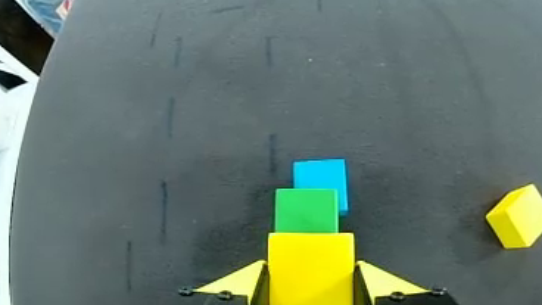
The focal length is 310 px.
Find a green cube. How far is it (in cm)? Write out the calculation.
Location: (304, 208)
Opposite edges: (276, 210), (338, 210)
Size in pixels = 338 − 276 = 62 px
True size ≈ 2.9 cm
Distance = focal length × true size ÷ size in pixels = 310 × 2.9 ÷ 62 = 14.5 cm
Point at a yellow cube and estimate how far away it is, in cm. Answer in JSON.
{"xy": [520, 215], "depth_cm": 15.8}
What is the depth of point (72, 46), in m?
0.28
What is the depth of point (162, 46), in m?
0.26
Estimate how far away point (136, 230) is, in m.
0.20
